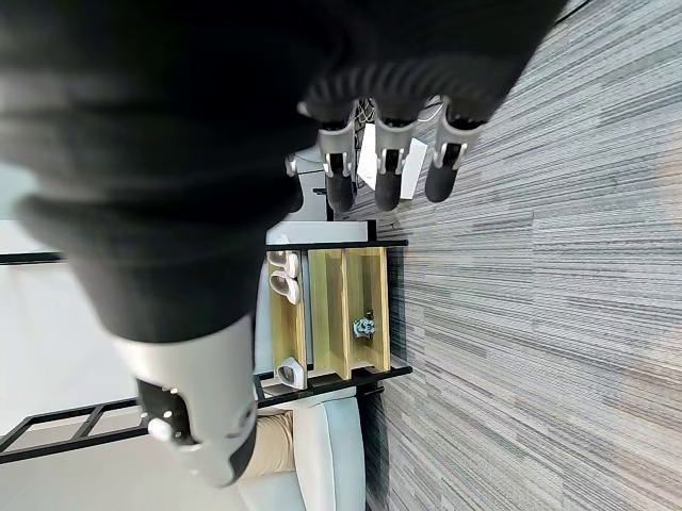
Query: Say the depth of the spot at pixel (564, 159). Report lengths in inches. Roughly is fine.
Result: 28 inches
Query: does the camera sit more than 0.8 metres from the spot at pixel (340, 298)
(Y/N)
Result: Y
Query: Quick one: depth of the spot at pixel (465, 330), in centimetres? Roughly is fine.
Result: 103 centimetres
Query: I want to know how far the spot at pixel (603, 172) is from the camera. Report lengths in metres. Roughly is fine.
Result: 0.64 metres
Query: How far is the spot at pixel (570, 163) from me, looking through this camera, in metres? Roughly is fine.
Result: 0.70 metres
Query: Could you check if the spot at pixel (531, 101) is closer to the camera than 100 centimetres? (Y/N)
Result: Y
